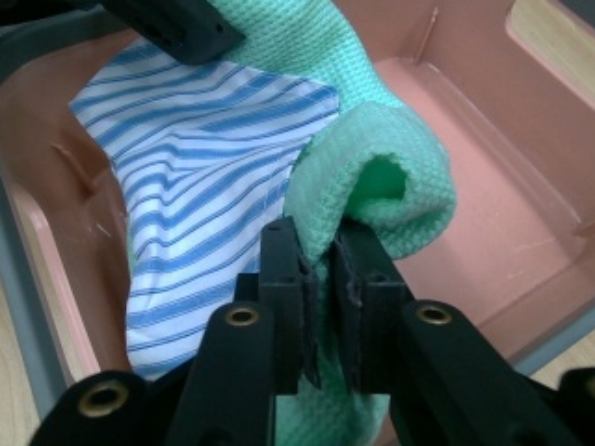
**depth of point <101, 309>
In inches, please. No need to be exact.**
7 in

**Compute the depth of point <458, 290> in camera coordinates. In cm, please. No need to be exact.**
21 cm

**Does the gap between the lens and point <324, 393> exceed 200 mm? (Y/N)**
N

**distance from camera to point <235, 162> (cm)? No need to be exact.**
14 cm

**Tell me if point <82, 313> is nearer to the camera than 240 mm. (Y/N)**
Y

